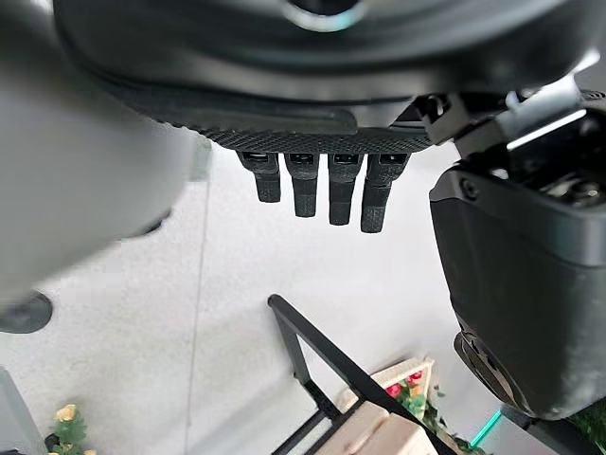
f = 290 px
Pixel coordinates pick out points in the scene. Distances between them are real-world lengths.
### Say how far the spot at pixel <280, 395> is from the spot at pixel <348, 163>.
81.3cm

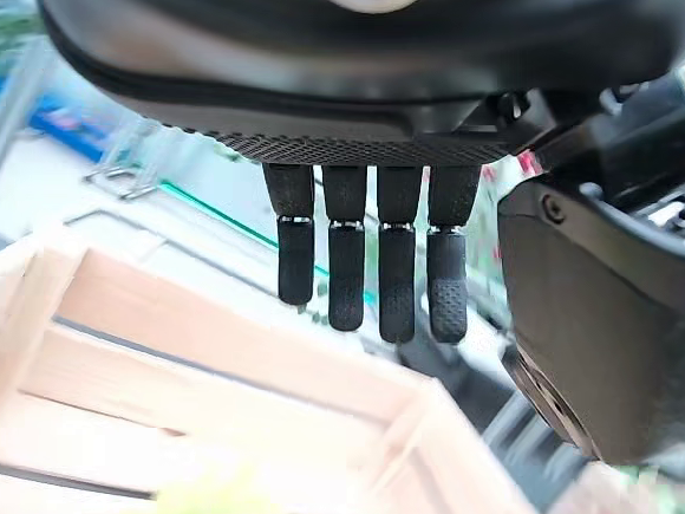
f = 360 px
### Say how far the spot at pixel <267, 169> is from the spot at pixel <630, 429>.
12.3cm

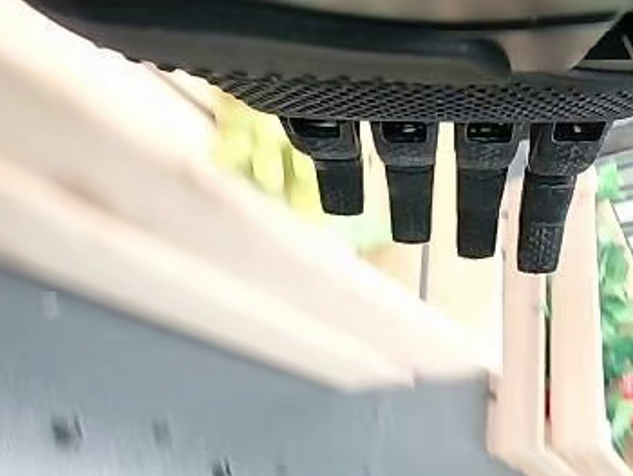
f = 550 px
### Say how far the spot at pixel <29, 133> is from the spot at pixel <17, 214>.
5.7cm

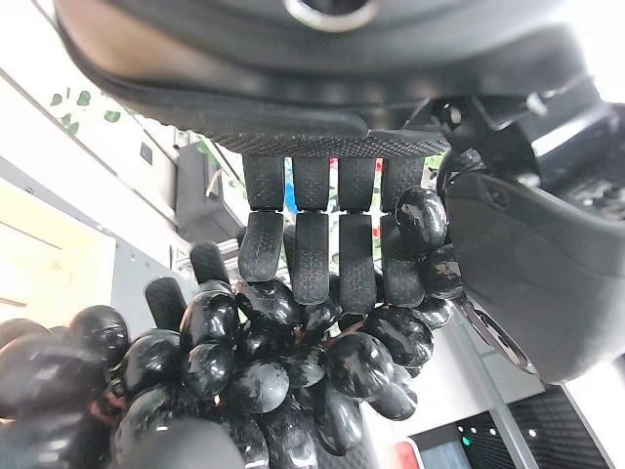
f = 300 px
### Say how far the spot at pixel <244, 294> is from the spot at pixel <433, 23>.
9.6cm

